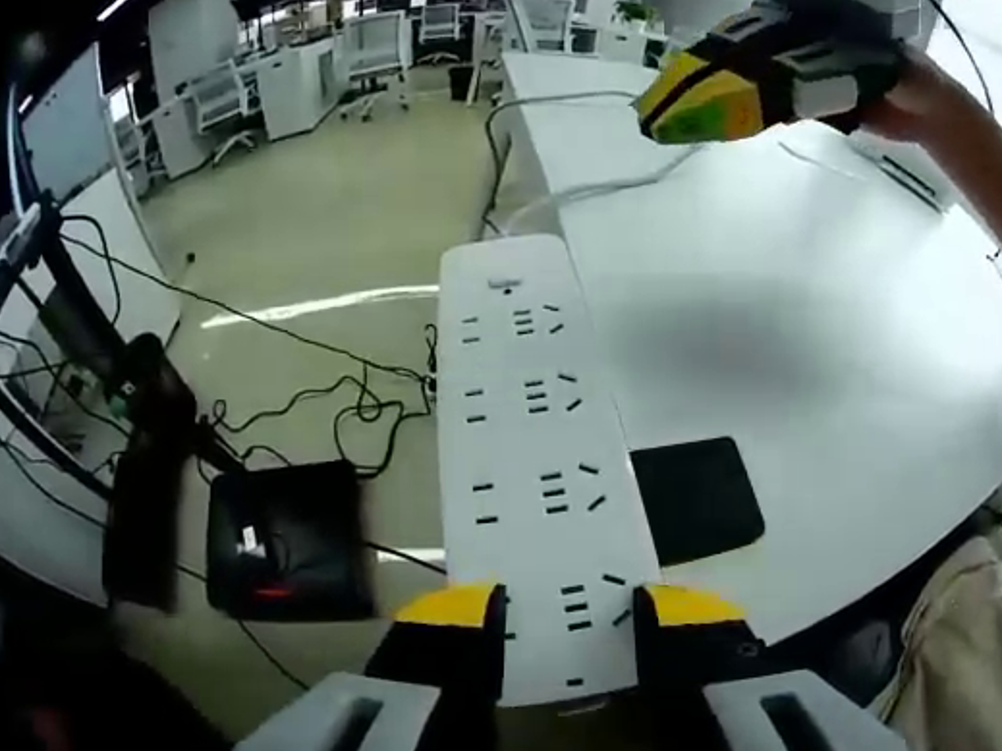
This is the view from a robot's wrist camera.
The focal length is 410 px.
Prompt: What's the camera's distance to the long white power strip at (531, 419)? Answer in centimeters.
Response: ~16.0 cm

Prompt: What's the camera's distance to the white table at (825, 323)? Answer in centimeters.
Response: ~24.4 cm

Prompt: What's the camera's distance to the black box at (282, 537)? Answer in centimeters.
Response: ~70.8 cm

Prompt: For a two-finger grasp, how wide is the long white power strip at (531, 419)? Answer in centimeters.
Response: ~7.2 cm

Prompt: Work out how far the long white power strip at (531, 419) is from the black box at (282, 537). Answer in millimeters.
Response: ~876 mm

